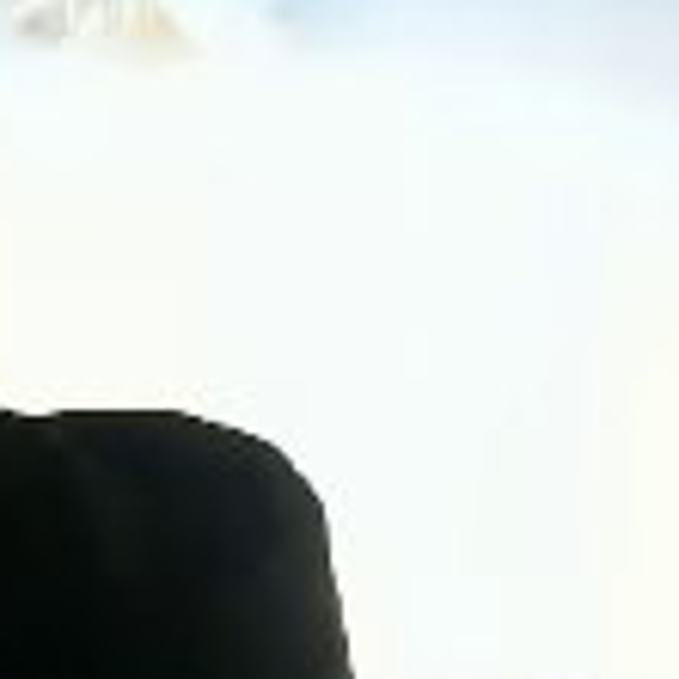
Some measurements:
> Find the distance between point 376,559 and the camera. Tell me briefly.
The depth is 50.4 cm.
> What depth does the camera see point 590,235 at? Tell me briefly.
Somewhere near 57.9 cm.
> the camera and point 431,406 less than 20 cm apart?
No
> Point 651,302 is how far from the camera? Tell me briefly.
Around 56.5 cm.
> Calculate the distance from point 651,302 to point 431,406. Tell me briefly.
Somewhere around 9.6 cm.
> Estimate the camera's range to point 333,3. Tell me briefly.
The camera is 62.4 cm from point 333,3.
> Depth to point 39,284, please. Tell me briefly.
55.2 cm from the camera.
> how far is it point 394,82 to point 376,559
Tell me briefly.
Somewhere around 20.7 cm.
